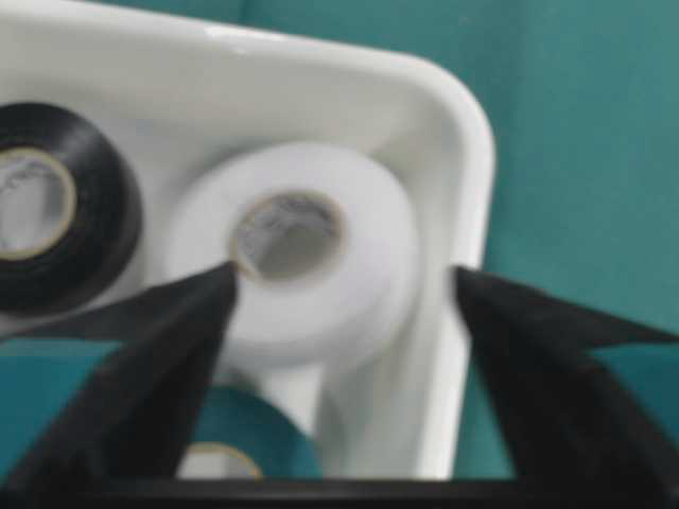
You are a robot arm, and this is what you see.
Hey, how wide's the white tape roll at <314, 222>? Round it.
8 centimeters
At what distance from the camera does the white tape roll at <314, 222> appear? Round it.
22 centimeters
